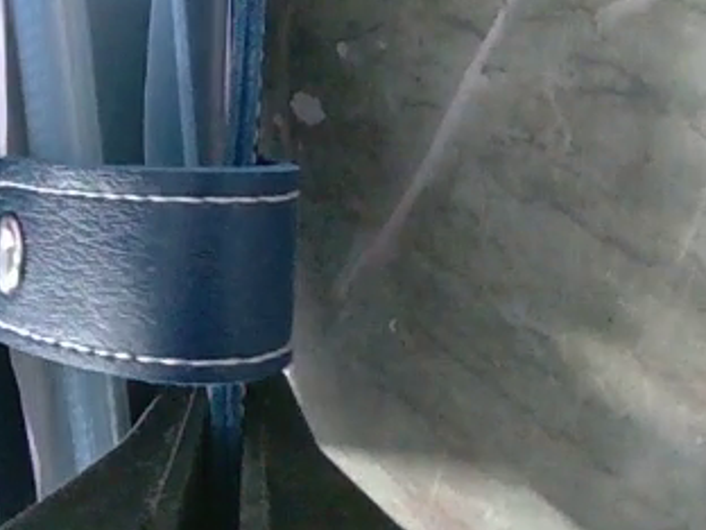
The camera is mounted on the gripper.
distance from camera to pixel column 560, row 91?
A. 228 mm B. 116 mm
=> B.
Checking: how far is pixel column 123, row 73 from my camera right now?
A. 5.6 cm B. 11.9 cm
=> B.
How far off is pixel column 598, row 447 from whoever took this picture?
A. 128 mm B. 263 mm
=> A.
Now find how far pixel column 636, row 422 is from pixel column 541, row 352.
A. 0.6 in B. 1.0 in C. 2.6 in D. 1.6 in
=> A.
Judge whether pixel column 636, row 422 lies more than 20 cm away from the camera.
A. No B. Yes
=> A.
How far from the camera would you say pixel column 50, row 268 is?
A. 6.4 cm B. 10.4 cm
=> B.
